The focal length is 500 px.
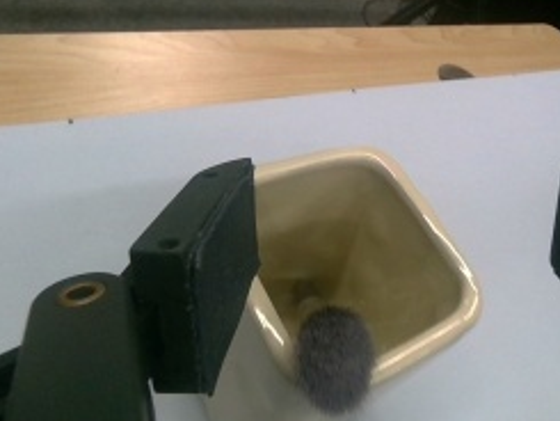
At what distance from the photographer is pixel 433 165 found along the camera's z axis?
1.193 feet

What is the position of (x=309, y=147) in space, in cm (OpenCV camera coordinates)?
(2.2, -4.4, 34.6)

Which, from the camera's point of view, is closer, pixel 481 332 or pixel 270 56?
pixel 481 332

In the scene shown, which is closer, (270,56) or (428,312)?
(428,312)

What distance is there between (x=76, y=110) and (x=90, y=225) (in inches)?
4.07

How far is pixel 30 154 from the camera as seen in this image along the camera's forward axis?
293mm

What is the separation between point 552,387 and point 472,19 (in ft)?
4.82

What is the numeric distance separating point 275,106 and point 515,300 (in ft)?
0.70

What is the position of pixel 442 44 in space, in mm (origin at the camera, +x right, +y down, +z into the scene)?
(175, -179, 510)

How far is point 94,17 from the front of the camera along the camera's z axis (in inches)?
56.56

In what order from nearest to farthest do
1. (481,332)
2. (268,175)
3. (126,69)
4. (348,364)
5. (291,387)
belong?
(348,364) → (291,387) → (268,175) → (481,332) → (126,69)

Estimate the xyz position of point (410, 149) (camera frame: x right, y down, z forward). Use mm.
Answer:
(100, -46, 369)

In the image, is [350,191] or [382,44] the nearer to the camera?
[350,191]

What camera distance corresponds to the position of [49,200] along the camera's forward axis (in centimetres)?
28.0

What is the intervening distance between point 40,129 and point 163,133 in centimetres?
6.6

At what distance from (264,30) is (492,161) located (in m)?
0.23

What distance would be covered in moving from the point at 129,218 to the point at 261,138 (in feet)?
0.34

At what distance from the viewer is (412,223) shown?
187 mm

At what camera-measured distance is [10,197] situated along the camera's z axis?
27.6 cm

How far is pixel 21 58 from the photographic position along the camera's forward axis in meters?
0.36

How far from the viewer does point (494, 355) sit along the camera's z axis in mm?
282

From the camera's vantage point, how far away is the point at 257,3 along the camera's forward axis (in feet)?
5.44

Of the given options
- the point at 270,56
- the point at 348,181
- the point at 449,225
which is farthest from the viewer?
the point at 270,56
